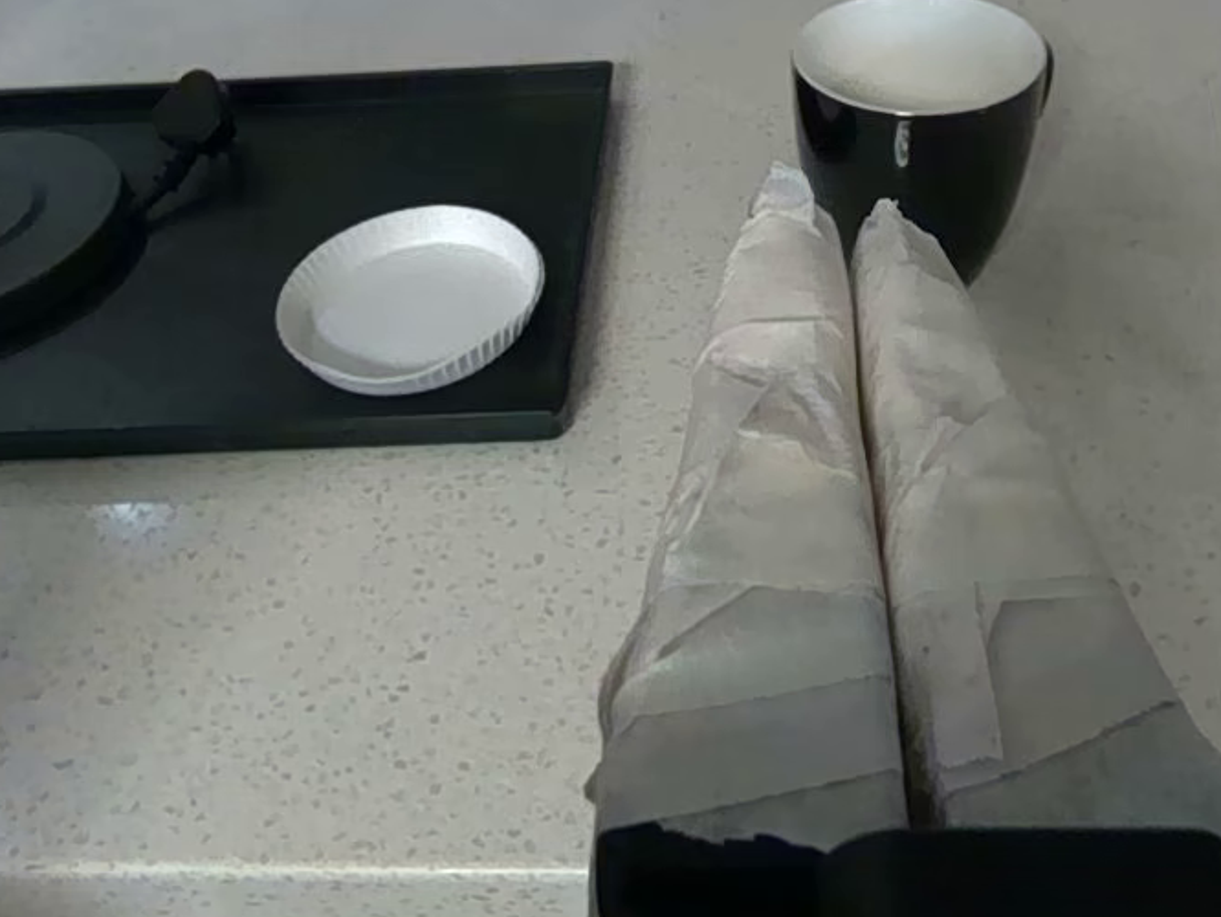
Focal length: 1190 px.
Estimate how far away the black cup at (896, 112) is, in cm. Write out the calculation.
Real size ≈ 8.4 cm
Edges: (793, 78), (1027, 157)
Size in pixels = √((1027 − 793)² + (157 − 78)²) = 247 px
Depth = focal length × real size ÷ size in pixels = 1190 × 8.4 ÷ 247 = 40.5 cm
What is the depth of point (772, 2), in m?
0.650
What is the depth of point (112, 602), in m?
0.368
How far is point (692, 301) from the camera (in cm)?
46.3
